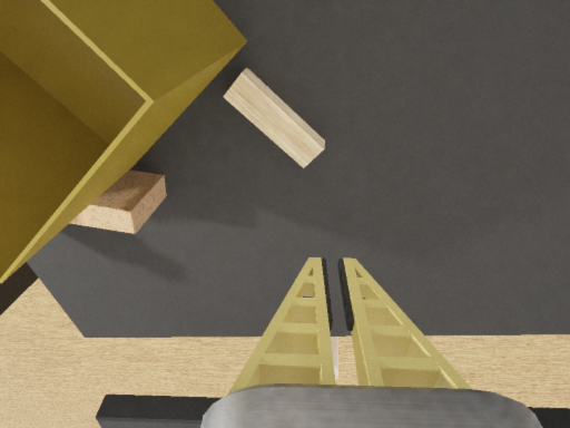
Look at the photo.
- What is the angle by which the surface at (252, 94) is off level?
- About 0°
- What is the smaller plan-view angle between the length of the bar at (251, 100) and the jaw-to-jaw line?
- About 41°
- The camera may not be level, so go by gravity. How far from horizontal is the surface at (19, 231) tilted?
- About 90°
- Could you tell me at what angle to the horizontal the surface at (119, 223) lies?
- About 0°
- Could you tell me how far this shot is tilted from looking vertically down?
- About 35°
